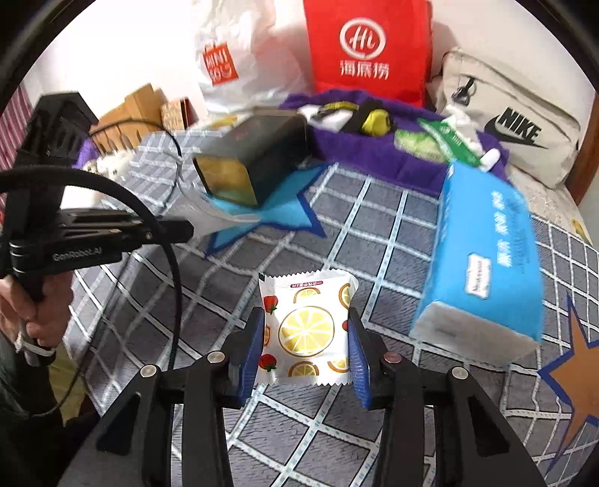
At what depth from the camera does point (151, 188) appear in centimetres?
29.1

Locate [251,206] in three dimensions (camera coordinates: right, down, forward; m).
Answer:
(-0.055, -0.051, 0.234)

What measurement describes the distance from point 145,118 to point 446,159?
0.99 m

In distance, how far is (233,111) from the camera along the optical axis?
0.43 meters

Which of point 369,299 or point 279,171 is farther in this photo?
point 279,171

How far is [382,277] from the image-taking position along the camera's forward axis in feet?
0.57

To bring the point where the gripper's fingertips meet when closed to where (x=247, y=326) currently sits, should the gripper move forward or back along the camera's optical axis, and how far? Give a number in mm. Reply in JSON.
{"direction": "back", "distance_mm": 32}

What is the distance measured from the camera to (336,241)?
19.7 cm

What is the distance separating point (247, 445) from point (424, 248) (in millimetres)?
207

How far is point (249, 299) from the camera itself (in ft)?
0.56

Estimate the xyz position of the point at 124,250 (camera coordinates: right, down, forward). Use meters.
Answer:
(-0.110, -0.003, 0.110)

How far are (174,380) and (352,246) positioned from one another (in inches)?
6.41

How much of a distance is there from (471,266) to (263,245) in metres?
0.16

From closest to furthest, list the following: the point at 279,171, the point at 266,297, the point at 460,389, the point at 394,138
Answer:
the point at 460,389 → the point at 266,297 → the point at 279,171 → the point at 394,138

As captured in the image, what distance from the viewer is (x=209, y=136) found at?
0.34 metres

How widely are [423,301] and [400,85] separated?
0.39m

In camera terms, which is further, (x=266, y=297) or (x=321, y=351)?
(x=266, y=297)

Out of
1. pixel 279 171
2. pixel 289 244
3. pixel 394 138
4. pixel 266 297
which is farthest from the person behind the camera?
pixel 394 138

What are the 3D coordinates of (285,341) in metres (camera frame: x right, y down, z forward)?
(-0.010, 0.044, 0.110)

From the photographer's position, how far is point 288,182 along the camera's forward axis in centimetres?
25.3

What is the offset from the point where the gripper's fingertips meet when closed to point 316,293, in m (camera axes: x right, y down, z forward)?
(0.005, -0.017, -0.011)

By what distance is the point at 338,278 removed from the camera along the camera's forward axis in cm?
12.0

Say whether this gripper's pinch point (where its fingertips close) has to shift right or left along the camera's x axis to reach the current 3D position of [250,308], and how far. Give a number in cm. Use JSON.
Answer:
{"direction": "left", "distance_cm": 4.1}

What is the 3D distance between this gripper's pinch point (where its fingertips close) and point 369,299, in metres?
0.06

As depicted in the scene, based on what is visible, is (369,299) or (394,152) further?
(394,152)

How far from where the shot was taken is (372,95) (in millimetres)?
345

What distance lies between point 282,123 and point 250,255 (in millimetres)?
151
